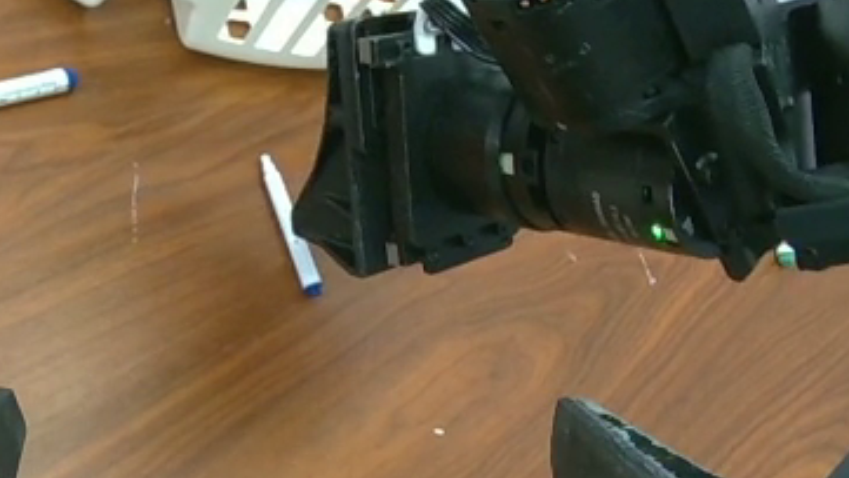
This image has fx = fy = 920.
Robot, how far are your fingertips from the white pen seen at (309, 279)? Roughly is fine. Around 326mm
